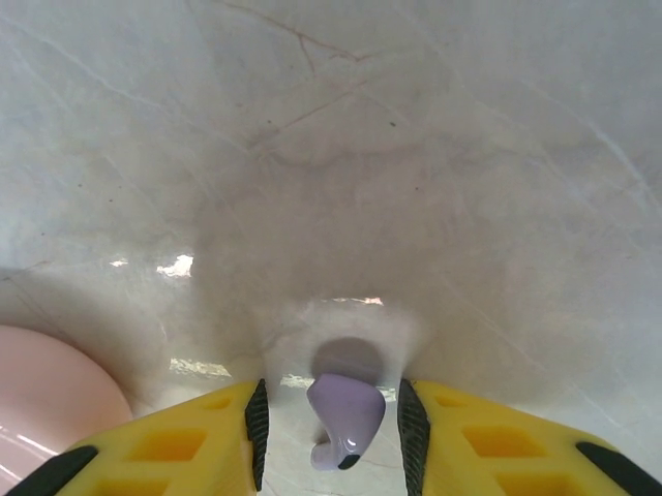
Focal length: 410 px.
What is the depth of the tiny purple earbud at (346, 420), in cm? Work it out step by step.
True span: about 2.0 cm
Opposite edges: (346, 377), (346, 469)
Span in pixels = 469 - 377 = 92 px
Distance = focal length * true span / span in pixels = 410 * 2.0 / 92 = 8.9 cm
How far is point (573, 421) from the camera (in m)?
0.093
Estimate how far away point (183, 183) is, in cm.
7.0
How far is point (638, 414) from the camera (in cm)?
9.1
